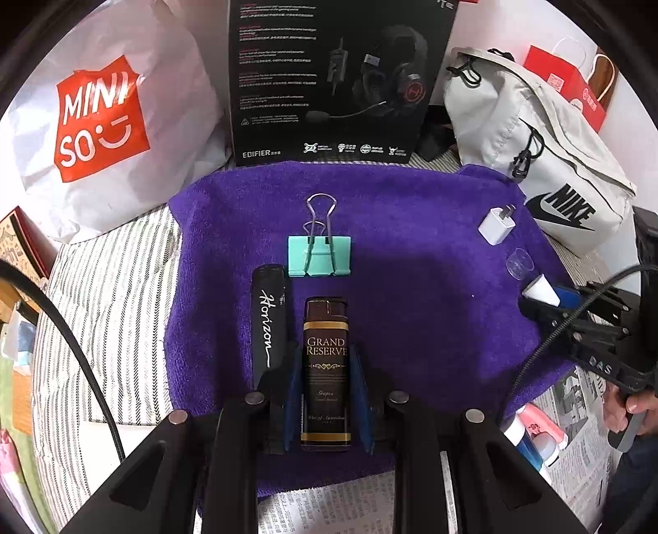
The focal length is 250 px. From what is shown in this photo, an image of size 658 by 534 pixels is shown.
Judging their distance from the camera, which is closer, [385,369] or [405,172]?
[385,369]

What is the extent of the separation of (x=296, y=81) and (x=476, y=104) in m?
0.22

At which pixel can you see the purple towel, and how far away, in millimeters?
(411, 288), 174 millimeters

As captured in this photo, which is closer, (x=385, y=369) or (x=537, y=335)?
(x=385, y=369)

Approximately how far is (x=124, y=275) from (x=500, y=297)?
12.51 inches

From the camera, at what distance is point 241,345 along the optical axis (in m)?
0.14

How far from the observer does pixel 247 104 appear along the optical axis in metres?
0.18

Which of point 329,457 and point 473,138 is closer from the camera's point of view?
point 329,457

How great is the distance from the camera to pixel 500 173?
221 mm

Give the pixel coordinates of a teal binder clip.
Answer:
(319, 254)

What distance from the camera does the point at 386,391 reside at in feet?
0.26

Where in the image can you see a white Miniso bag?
(102, 123)

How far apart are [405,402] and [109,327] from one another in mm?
197

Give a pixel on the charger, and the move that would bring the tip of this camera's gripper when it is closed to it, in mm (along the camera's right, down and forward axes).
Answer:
[496, 224], offset (168, -94, 69)

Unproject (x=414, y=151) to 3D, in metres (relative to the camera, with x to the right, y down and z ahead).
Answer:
(0.128, -0.192, 0.309)

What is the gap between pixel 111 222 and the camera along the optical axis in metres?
0.17

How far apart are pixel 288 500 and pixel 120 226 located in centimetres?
26.9

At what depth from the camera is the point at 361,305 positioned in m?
0.16

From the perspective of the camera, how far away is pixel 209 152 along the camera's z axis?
20.5 centimetres

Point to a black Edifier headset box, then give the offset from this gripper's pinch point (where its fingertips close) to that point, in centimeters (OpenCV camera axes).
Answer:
[329,81], offset (0.4, -22.3, 4.6)

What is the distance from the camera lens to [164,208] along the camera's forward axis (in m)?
0.20

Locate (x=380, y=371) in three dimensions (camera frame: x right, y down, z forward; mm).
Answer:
(21, 33, 91)
